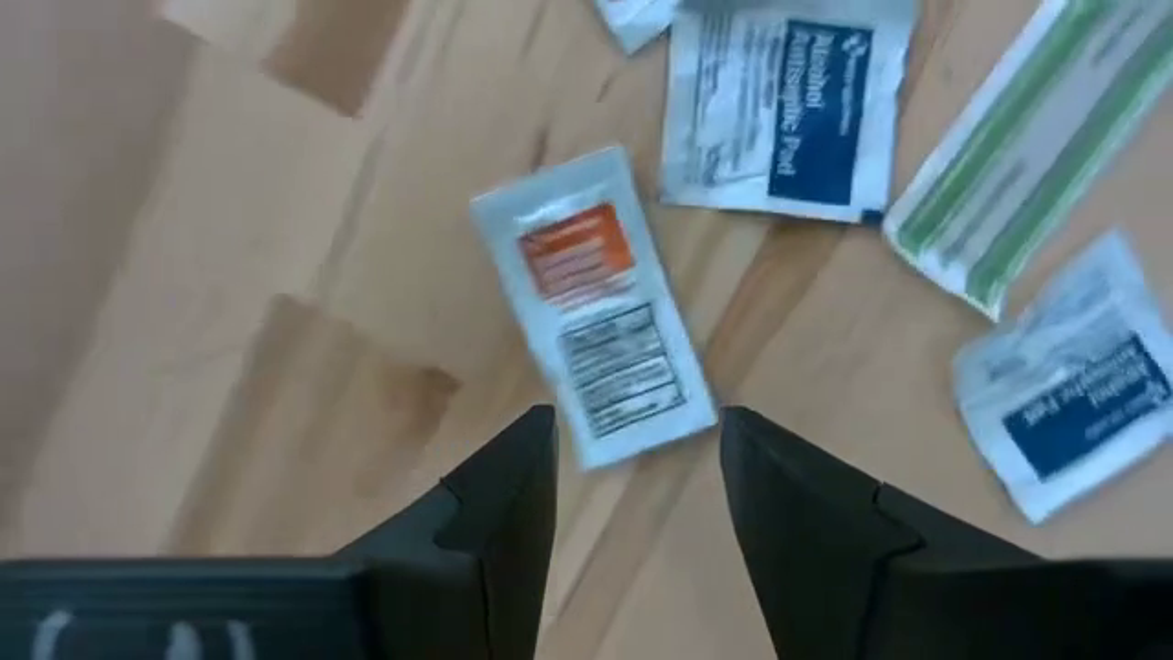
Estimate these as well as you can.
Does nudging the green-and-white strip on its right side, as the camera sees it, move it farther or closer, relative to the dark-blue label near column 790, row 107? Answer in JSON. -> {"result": "closer"}
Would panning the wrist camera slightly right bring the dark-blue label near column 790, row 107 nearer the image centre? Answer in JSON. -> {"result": "yes"}
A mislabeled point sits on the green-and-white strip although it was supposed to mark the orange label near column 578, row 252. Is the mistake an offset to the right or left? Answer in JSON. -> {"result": "right"}
